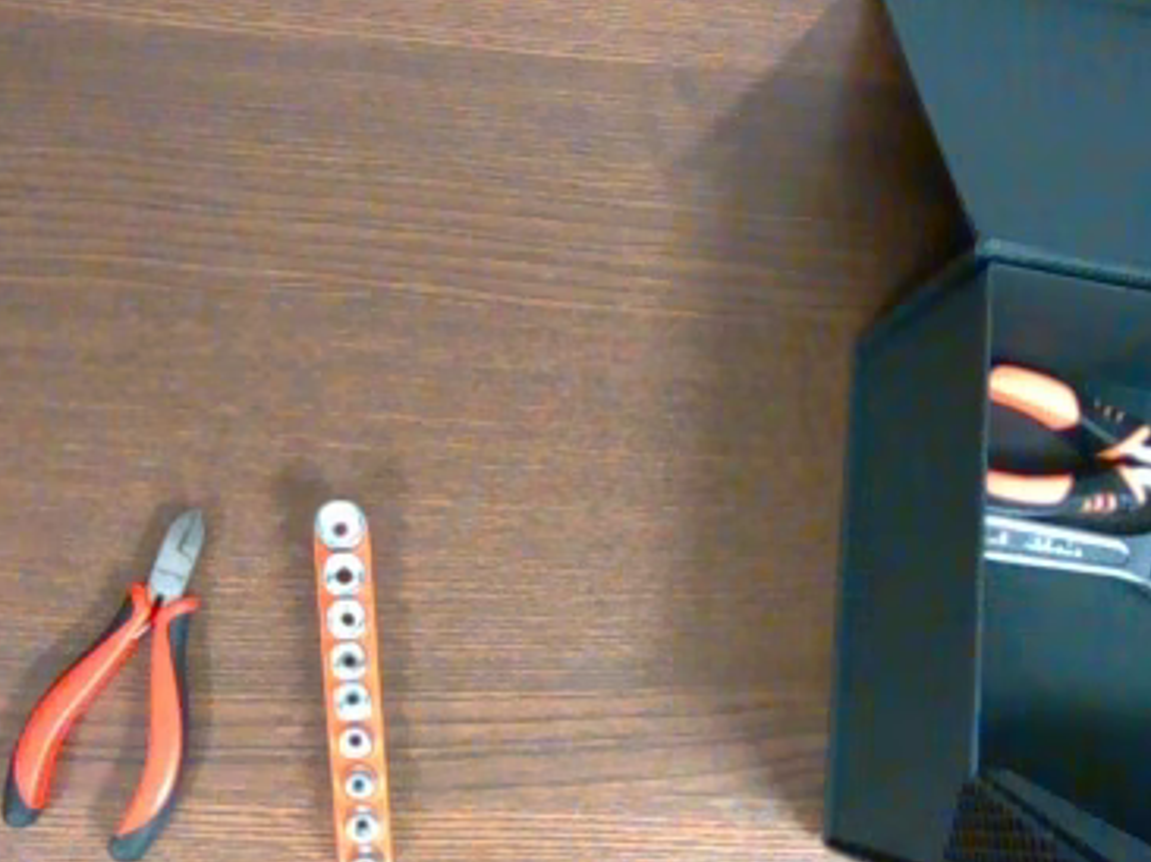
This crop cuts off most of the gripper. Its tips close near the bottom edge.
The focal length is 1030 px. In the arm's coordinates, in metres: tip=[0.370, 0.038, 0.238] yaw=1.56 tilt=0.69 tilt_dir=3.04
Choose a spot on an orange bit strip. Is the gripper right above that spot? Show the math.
Orange bit strip: at (350, 690)
Where the gripper would land: (417, 747)
Offset right in the image ≈ -0.022 m
Offset up in the image ≈ 0.018 m
Image right, in the arm's axes = (cos(yaw), sin(yaw)) = (cos(1.56), sin(1.56)) = (0.011, 1.000)
Image up, in the arm's axes = (-sin(yaw), cos(yaw)) = (-1.000, 0.011)
Move = offset right × image right + offset up × image up = -0.022 × (0.011, 1.000) + 0.018 × (-1.000, 0.011) = (-0.018, -0.022) m
New position = tip + move = (0.370, 0.038) + (-0.018, -0.022) = (0.352, 0.016) m
Distance to move = √((-0.018)² + (-0.022)²) = 0.028 m
Lined up (within 0.02 m)? 0.028 ≥ 0.02, so no
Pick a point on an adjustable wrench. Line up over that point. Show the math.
Adjustable wrench: at (1133, 558)
Where the gripper would land: (417, 747)
Offset right in the image ≈ 0.253 m
Offset up in the image ≈ 0.065 m
Image right, in the arm's axes = (cos(yaw), sin(yaw)) = (cos(1.56), sin(1.56)) = (0.011, 1.000)
Image up, in the arm's axes = (-sin(yaw), cos(yaw)) = (-1.000, 0.011)
Move = offset right × image right + offset up × image up = 0.253 × (0.011, 1.000) + 0.065 × (-1.000, 0.011) = (-0.062, 0.254) m
New position = tip + move = (0.370, 0.038) + (-0.062, 0.254) = (0.308, 0.292) m
Distance to move = √((-0.062)² + 0.254²) = 0.261 m
Lined up to begin with (within 0.02 m)? 0.261 ≥ 0.02, so no
